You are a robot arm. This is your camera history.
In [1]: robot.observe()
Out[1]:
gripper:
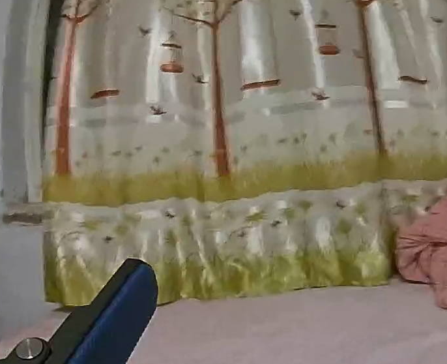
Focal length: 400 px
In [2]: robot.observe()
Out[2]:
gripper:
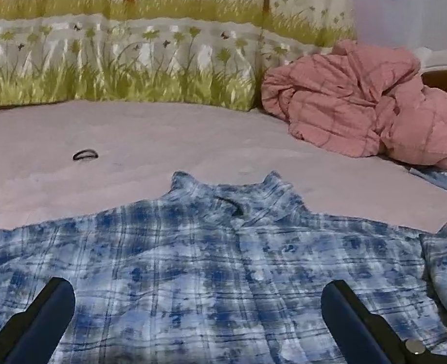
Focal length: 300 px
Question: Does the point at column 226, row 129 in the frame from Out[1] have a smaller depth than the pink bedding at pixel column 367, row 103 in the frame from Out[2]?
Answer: No

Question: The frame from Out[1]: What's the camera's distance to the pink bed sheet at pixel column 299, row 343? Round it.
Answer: ~85 centimetres

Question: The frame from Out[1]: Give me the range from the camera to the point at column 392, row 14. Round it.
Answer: ~121 centimetres

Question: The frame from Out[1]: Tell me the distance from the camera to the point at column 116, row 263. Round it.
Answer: ~123 centimetres

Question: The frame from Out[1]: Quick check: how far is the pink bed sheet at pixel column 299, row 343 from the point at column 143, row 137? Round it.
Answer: ~77 centimetres

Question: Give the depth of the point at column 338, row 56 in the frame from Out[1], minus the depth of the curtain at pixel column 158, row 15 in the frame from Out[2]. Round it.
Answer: 22 centimetres

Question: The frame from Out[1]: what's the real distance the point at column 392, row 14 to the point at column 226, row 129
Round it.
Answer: ~70 centimetres

